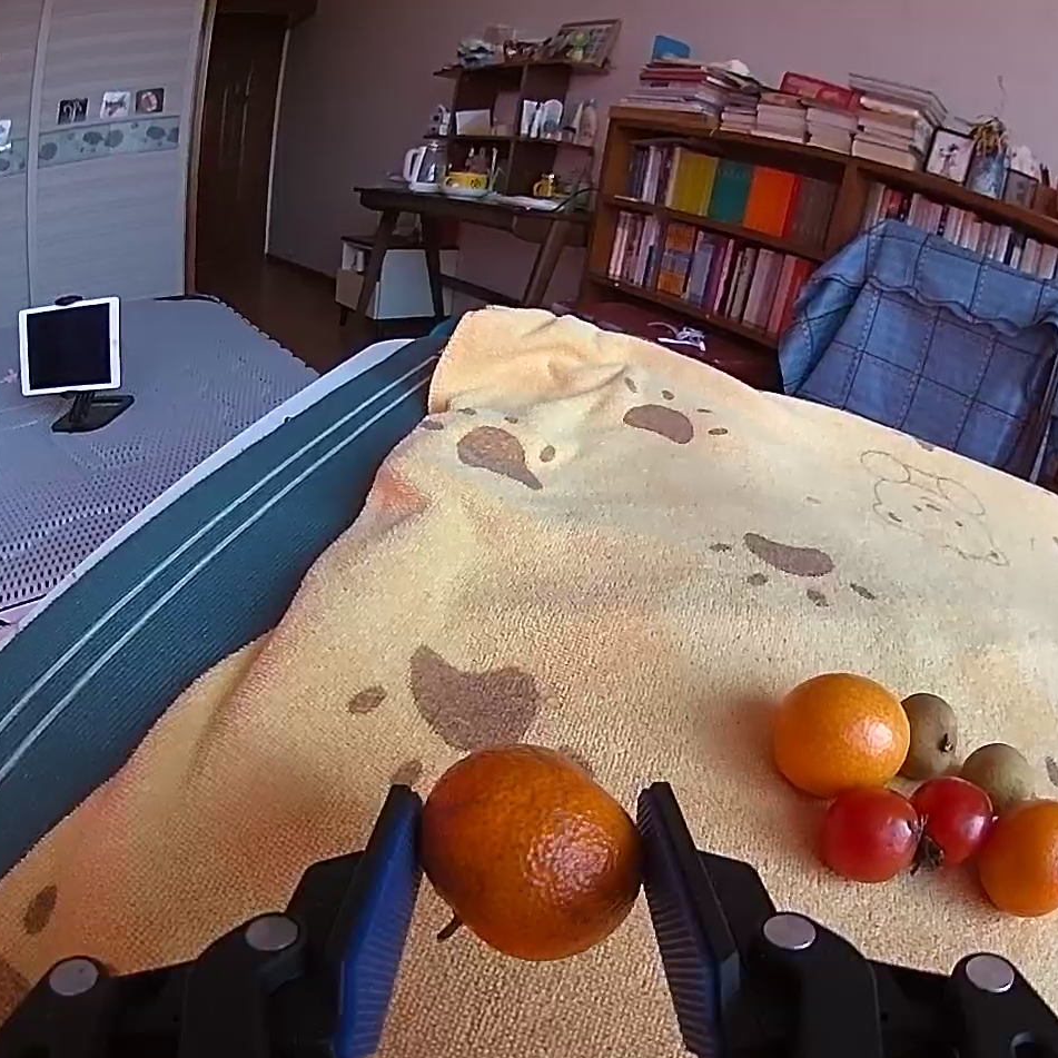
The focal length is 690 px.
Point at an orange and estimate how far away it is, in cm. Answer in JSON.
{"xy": [533, 854], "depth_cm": 10.1}
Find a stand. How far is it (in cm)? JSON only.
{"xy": [88, 413], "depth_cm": 106.0}
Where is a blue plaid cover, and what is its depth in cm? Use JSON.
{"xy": [910, 332], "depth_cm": 109.9}
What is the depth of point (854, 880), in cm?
16.7
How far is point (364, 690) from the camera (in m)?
0.190
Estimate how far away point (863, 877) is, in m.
0.165
